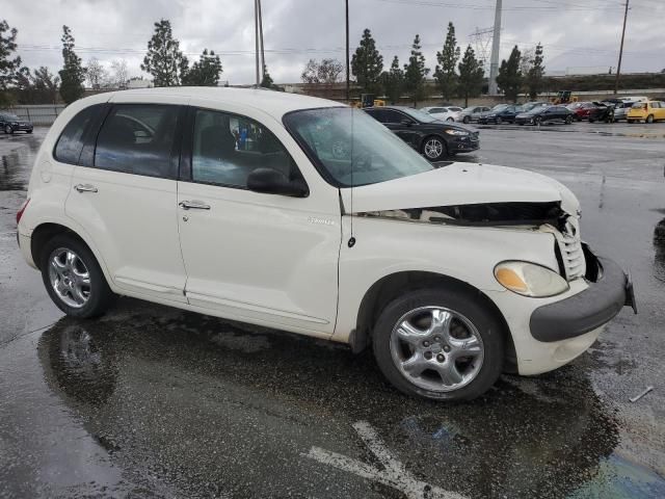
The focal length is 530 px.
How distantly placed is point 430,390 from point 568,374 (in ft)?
3.51

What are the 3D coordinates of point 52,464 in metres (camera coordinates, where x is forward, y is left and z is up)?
(2.74, 1.44, -1.11)

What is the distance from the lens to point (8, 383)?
3572 millimetres

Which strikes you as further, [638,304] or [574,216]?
[638,304]

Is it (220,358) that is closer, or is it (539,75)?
(220,358)

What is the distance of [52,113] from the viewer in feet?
189

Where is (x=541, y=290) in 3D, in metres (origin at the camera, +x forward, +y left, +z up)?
(2.92, -1.15, -0.23)

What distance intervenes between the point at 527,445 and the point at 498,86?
271ft

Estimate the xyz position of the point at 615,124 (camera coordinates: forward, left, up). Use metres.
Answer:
(39.16, -20.86, 9.22)

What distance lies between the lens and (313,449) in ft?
9.30

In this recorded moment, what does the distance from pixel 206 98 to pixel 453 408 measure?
8.84ft

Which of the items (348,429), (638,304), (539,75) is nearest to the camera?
(348,429)

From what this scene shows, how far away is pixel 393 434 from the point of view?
296 centimetres

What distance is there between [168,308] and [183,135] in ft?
5.76

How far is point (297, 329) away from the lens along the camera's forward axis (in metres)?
3.48

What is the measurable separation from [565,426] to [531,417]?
187 millimetres

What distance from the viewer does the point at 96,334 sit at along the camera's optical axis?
431 cm

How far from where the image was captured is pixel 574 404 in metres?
3.23

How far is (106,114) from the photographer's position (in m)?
4.22

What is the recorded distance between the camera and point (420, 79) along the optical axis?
7181cm

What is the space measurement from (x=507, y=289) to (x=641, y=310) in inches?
101

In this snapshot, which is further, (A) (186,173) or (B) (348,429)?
(A) (186,173)

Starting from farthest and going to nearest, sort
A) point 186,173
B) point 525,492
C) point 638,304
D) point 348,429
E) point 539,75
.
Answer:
point 539,75 > point 638,304 > point 186,173 > point 348,429 > point 525,492
